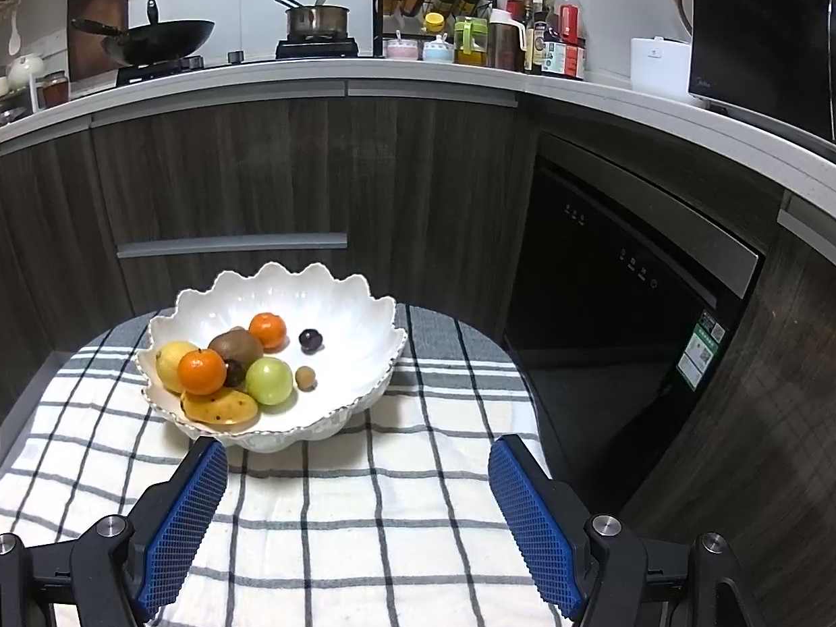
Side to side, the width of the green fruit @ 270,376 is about 4.8 centimeters.
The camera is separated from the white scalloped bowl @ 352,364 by 47.2 centimeters.
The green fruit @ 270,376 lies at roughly 40.1 centimeters from the camera.
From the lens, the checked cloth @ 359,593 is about 26.8 centimeters away.
